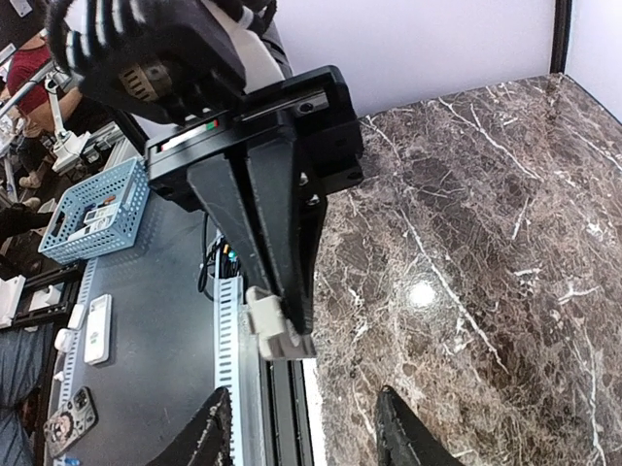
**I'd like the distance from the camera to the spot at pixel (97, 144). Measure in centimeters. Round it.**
About 102 cm from the camera.

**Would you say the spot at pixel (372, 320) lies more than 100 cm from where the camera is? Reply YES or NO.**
NO

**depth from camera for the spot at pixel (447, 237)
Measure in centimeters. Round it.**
About 44 cm.

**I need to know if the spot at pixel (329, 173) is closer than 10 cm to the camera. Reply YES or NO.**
NO

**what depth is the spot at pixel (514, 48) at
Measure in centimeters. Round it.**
It's about 57 cm away.

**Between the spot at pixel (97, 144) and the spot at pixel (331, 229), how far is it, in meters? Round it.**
0.99 m

